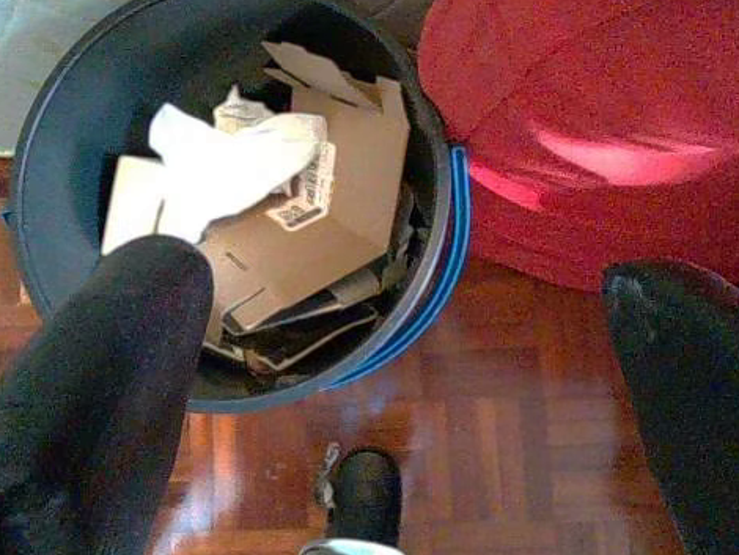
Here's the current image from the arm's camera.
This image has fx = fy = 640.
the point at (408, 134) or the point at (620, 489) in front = The point at (408, 134).
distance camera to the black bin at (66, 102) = 45 cm.
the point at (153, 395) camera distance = 8 cm.
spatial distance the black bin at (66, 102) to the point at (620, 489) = 60 cm.
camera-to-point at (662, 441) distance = 9 cm.
